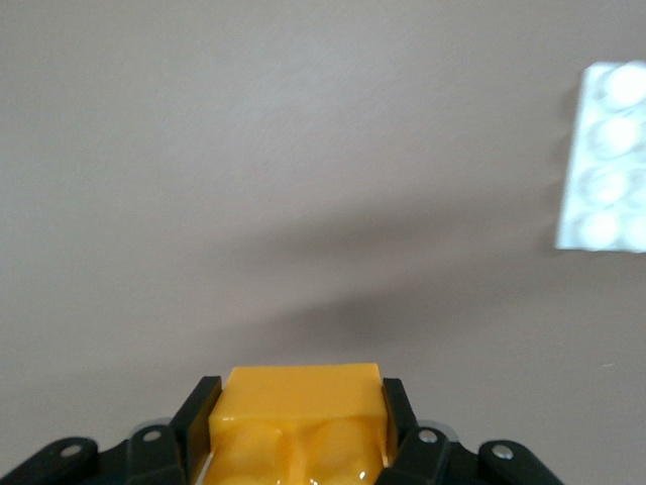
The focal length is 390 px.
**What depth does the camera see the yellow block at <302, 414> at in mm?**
131

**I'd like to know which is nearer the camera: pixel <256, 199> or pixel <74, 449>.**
pixel <74, 449>

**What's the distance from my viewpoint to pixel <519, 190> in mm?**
282

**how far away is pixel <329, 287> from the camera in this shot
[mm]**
298

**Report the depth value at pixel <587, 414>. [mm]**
324

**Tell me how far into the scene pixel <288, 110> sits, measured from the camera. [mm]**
269

